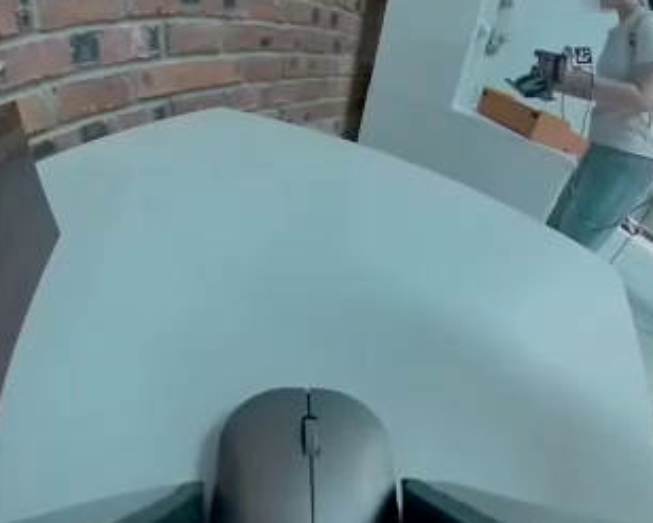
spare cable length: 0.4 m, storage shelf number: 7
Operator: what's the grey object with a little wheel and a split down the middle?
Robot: a computer mouse
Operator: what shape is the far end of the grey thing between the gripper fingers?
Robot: Its far end is rounded.
Operator: Which is nearer in depth, the dark grey computer mouse @ column 308, row 519 or the spot at column 569, row 420? Answer in a sentence.
Robot: I'd say the dark grey computer mouse @ column 308, row 519.
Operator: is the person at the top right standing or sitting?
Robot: The person is standing.
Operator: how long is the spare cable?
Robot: The spare cable is 0.4 m long.
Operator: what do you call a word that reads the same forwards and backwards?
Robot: It's called a palindrome.
